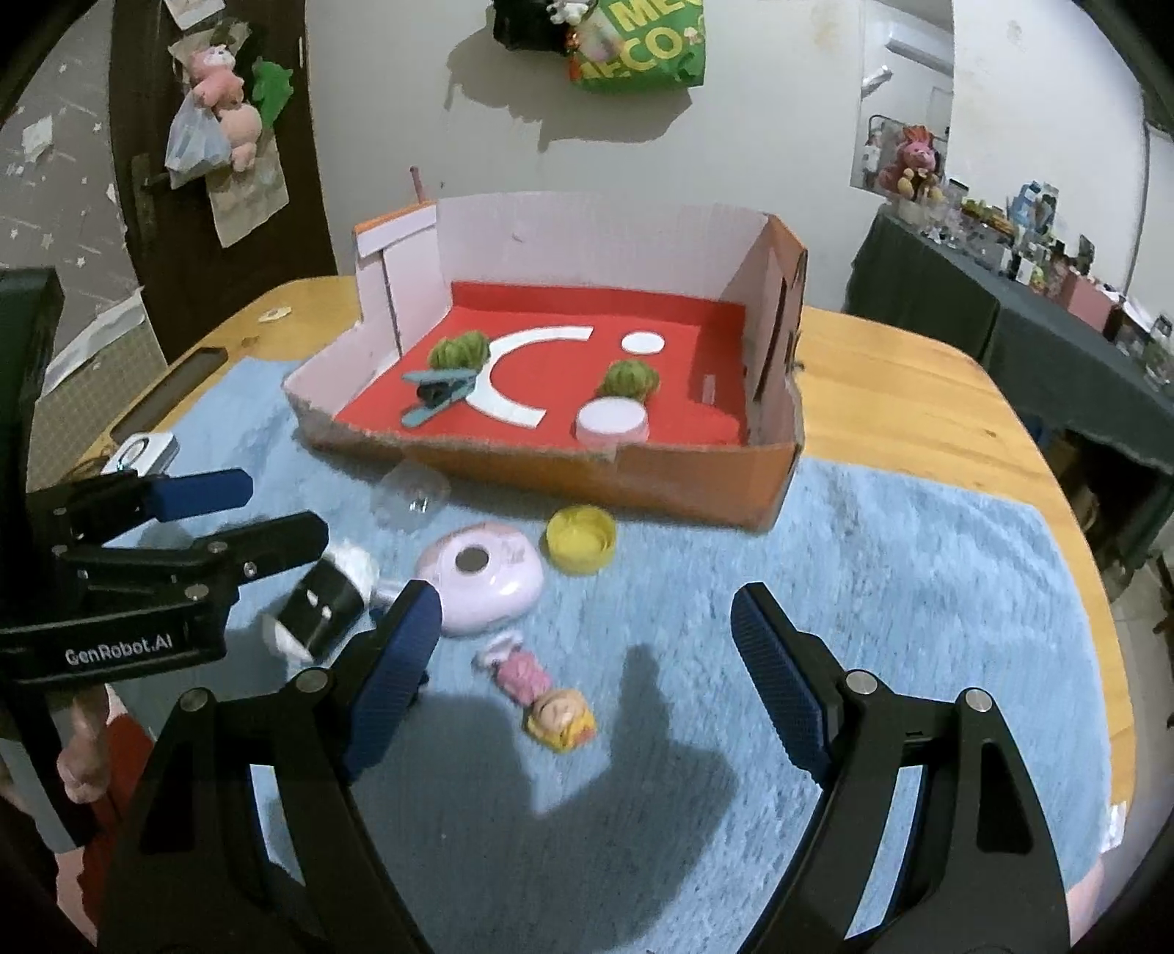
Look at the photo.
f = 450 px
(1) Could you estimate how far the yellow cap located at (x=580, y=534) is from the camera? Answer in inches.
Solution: 7.8 in
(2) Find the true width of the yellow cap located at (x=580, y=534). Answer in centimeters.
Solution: 3.0 cm
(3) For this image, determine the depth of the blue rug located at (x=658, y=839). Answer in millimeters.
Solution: 110 mm
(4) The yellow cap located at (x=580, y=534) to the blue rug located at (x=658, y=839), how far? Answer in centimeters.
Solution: 13.1 cm
